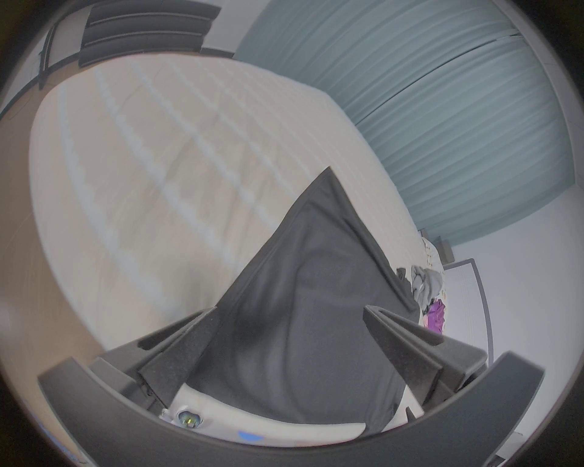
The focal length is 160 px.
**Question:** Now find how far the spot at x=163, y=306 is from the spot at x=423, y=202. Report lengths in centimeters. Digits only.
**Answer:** 193.5

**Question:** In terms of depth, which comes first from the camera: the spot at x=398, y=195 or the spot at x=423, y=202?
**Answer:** spot at x=398, y=195

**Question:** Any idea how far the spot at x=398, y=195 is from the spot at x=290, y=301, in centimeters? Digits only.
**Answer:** 118.9

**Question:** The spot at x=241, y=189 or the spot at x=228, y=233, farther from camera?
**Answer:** spot at x=241, y=189

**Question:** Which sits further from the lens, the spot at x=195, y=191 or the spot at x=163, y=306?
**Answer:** spot at x=195, y=191

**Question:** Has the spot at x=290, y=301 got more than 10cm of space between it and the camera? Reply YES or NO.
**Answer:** YES

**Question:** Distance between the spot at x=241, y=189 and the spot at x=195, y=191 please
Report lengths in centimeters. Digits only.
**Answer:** 5.9

